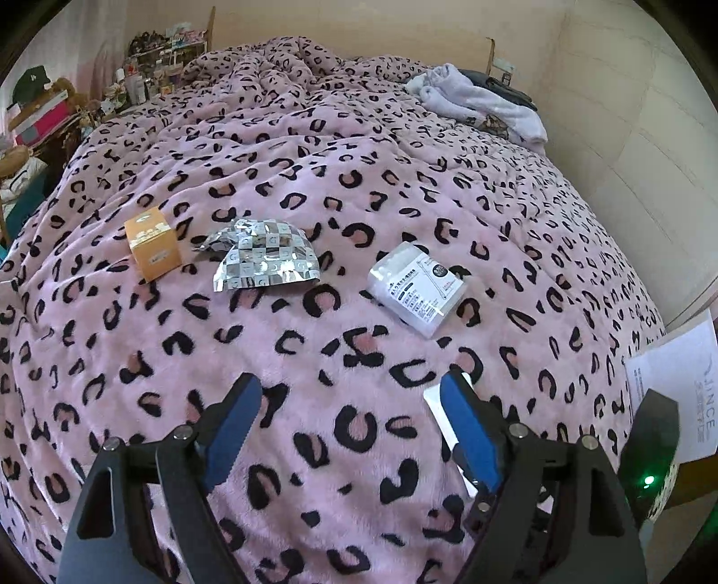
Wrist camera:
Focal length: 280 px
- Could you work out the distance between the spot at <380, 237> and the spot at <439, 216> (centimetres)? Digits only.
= 10.5
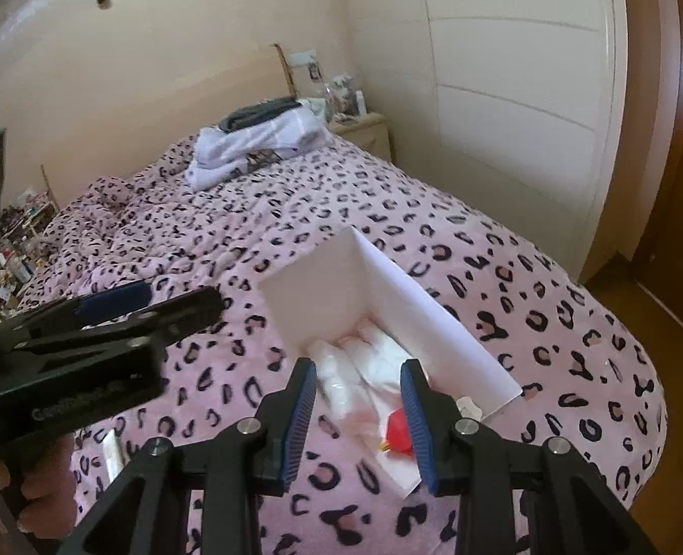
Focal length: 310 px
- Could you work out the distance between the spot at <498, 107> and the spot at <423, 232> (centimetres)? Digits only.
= 75.3
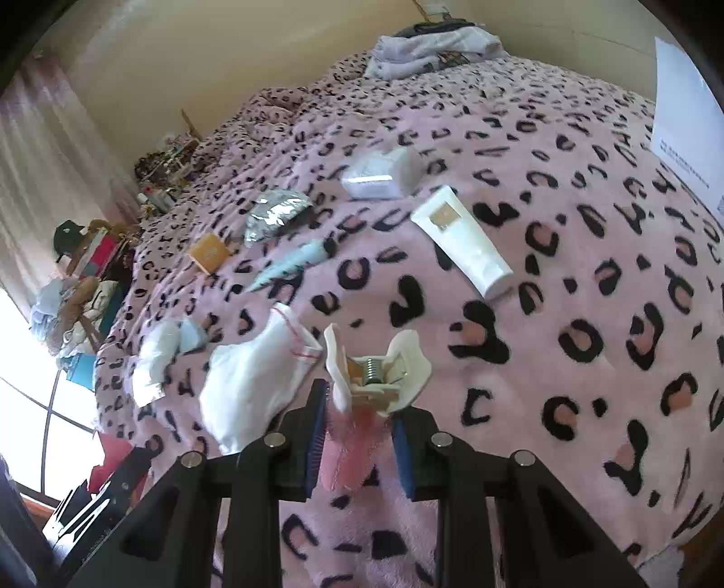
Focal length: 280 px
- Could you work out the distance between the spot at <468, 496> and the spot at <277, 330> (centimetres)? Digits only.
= 17.1
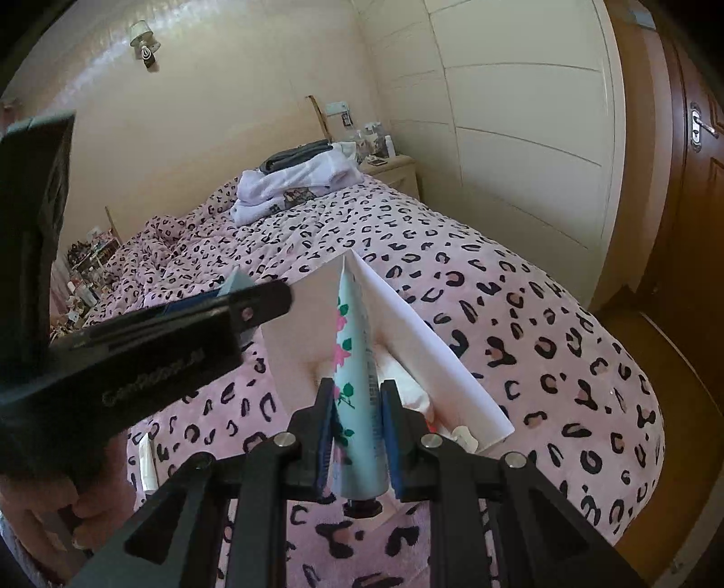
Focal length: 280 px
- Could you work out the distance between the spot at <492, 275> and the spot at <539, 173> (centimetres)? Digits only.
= 68.5
